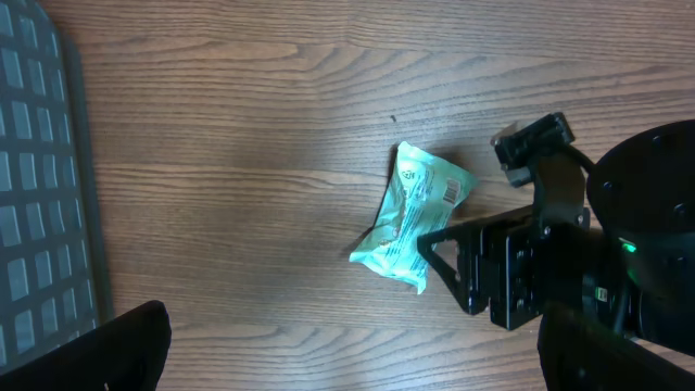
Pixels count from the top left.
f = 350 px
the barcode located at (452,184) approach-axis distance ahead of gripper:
23.3 centimetres
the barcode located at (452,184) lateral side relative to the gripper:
right
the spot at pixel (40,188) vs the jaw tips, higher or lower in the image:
higher
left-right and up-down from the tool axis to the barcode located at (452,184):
right: 9.7 centimetres and down: 6.3 centimetres
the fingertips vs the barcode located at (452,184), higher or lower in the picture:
lower
